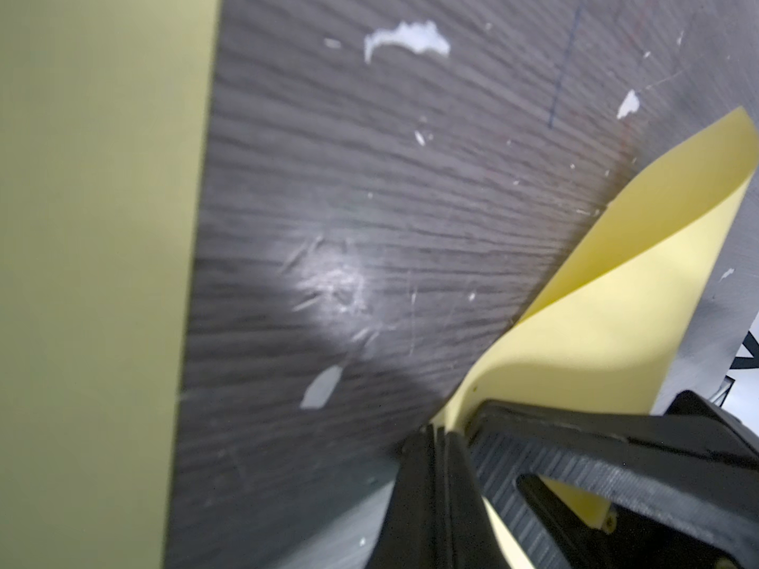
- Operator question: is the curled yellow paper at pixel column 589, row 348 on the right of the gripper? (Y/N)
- Y
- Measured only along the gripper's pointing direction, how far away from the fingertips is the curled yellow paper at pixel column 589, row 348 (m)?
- Along the gripper's pointing direction, the curled yellow paper at pixel column 589, row 348 lies ahead of the fingertips by 0.018 m.
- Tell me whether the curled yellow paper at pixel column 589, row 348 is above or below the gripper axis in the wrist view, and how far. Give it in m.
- Viewed through the wrist-mounted camera, the curled yellow paper at pixel column 589, row 348 is displaced vertically from the gripper's boresight by 0.020 m up.
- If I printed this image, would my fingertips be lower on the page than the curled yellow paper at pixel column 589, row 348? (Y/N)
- Y.
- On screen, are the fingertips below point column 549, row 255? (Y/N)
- Y.
